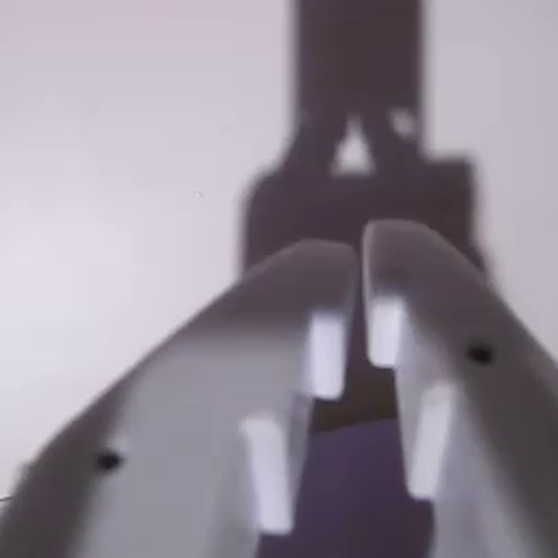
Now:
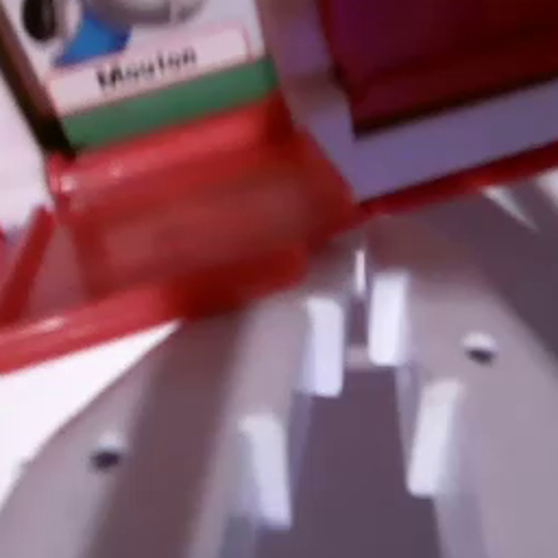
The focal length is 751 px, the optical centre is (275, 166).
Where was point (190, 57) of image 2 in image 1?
out of view
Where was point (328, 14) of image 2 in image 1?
out of view
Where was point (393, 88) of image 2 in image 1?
out of view
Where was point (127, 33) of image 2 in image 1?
out of view
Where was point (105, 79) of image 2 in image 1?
out of view
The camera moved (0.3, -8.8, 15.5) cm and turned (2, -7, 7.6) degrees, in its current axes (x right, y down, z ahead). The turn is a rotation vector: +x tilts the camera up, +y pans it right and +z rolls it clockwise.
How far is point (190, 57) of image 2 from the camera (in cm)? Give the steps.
Same point in image 1: out of view, so can't triangulate
Depth by eye ≈ 7.9 cm
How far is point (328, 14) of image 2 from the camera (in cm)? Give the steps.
Same point in image 1: out of view, so can't triangulate
Depth by eye ≈ 7.1 cm
